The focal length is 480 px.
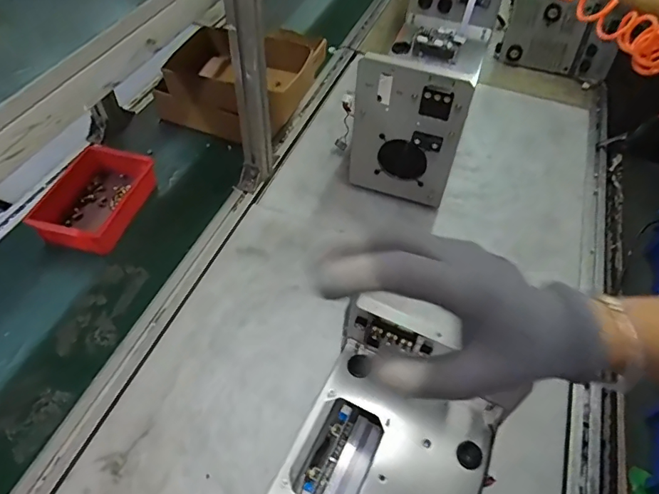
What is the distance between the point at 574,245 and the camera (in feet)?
2.851

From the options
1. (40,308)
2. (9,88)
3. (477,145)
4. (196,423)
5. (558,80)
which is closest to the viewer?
(9,88)

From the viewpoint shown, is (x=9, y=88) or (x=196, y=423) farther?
(x=196, y=423)

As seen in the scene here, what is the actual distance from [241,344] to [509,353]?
531mm

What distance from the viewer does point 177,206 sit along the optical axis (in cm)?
91.6

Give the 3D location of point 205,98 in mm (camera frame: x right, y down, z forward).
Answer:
(-243, -292, 951)

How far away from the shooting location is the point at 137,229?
33.98 inches

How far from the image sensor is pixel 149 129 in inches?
40.03

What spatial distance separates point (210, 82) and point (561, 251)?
73.4 centimetres

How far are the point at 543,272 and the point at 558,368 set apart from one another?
61.5 cm

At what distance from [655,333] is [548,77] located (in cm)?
110.4

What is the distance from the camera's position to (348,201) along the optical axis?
90.6 centimetres

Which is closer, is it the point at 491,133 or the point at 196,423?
the point at 196,423

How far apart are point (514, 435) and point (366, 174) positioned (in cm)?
50.2

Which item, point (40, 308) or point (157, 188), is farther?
point (157, 188)

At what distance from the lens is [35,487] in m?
0.601

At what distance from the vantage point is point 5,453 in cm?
61.7

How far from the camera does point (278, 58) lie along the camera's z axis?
1.040m

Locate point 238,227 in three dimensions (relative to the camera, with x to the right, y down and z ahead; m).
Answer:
(-0.160, -0.035, 0.851)

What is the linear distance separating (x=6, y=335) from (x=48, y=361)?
95mm

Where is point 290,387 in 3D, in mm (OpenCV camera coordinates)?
(-55, 200, 683)

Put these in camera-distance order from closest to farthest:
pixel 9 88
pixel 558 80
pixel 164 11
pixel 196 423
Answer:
pixel 9 88 → pixel 164 11 → pixel 196 423 → pixel 558 80

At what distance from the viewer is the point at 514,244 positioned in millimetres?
867
